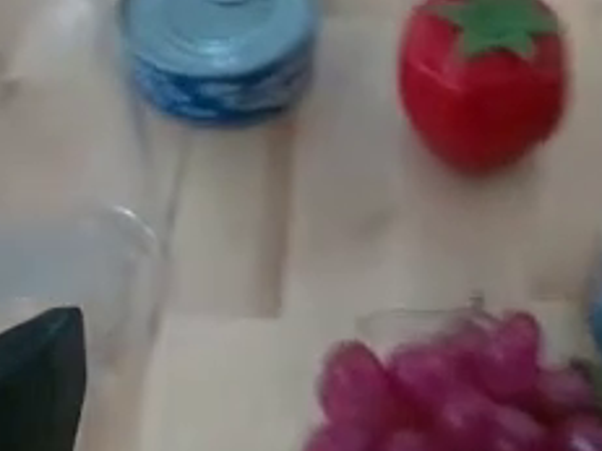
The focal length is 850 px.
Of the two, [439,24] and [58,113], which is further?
[439,24]

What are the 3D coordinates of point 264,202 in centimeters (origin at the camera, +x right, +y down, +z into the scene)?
(-1.4, -0.9, 32.9)

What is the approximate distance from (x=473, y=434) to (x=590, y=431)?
32 mm

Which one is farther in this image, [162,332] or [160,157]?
[160,157]

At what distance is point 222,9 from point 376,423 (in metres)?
0.188

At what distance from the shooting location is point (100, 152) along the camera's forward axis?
22.7 centimetres

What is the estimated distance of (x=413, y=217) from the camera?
32.3 centimetres

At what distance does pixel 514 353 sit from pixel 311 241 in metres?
0.097

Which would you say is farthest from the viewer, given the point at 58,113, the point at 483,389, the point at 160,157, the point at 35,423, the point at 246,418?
the point at 160,157

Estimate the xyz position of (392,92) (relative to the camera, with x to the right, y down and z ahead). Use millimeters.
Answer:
(39, -57, 360)

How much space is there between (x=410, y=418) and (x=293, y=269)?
9.1 cm

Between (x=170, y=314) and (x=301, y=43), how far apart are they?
119 mm

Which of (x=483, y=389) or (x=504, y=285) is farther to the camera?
(x=504, y=285)

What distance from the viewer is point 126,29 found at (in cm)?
33.5

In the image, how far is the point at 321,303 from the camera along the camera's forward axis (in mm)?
303

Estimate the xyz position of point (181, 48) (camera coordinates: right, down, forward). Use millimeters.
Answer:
(-48, -70, 330)

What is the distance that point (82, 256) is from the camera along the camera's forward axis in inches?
9.87

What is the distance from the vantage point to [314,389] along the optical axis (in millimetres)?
286

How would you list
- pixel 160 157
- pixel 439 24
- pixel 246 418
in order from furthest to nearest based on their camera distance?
pixel 160 157, pixel 439 24, pixel 246 418

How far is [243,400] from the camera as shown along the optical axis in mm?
283

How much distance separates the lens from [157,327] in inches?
11.77

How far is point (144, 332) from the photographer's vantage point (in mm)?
298

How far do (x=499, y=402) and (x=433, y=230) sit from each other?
9.2 cm
